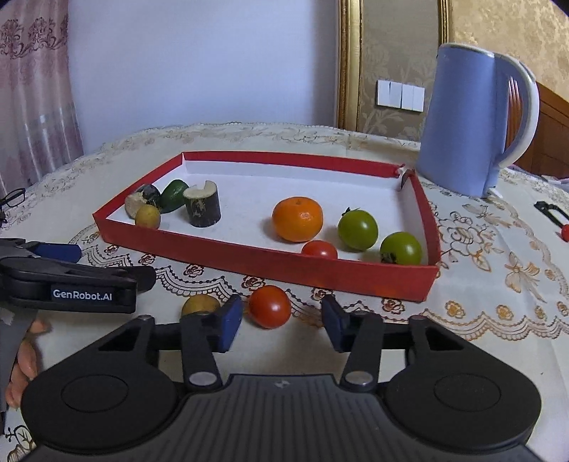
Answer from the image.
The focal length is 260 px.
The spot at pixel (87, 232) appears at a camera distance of 25.4 centimetres.
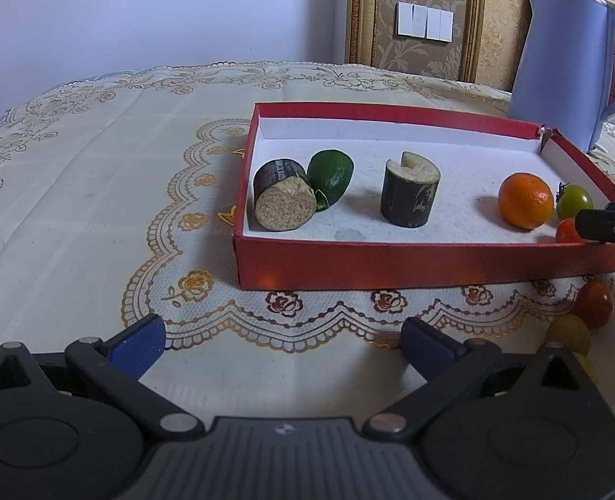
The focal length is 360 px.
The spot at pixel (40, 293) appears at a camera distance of 15.6 centimetres.
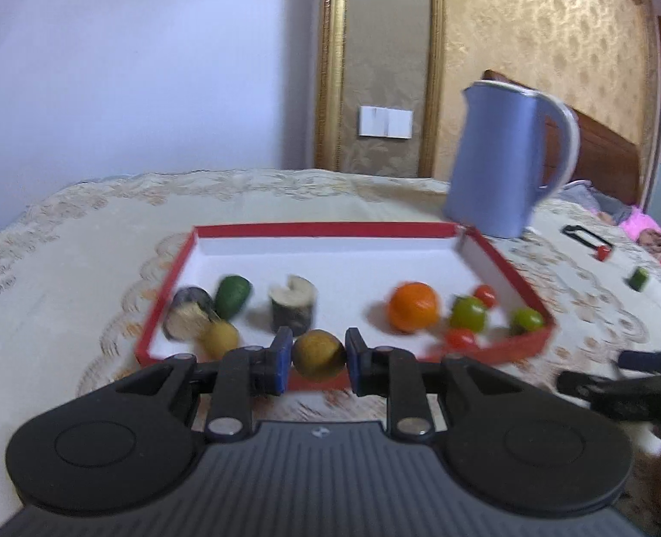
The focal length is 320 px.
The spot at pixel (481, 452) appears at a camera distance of 5.0 centimetres.
